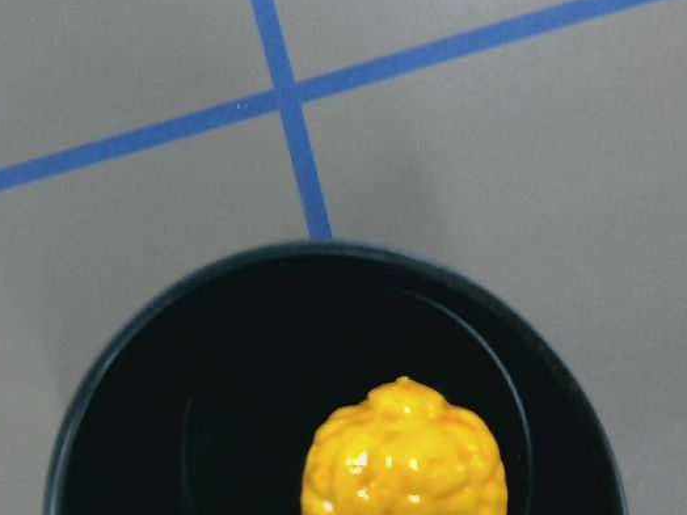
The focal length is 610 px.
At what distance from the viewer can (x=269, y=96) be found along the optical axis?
27.7 cm

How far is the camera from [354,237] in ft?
0.880

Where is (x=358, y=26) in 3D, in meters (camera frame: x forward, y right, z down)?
(0.274, 0.007, -0.104)

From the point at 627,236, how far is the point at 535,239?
0.123 ft

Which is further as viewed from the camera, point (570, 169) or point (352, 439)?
point (570, 169)

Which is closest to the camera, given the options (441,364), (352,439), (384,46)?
(352,439)

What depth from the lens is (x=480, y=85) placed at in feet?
0.875

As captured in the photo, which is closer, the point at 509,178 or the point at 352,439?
the point at 352,439

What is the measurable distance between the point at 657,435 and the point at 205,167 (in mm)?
226

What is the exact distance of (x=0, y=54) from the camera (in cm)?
29.4

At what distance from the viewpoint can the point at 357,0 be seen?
10.84 inches

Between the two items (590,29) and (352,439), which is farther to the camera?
(590,29)

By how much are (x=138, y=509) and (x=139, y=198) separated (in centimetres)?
13.4

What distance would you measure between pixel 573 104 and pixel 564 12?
4.1cm

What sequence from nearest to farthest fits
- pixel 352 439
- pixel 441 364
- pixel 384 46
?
pixel 352 439
pixel 441 364
pixel 384 46

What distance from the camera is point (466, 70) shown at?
26.8 centimetres

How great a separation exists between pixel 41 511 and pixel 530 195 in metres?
0.263

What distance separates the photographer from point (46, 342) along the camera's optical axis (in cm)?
28.2

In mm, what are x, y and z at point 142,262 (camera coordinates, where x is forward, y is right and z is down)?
(279, -92, 2)

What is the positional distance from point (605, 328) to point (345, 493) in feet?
0.505

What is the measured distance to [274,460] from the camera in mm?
257

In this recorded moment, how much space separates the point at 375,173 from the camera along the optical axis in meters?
0.269

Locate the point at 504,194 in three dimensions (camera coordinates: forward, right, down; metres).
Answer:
(0.262, 0.069, -0.027)
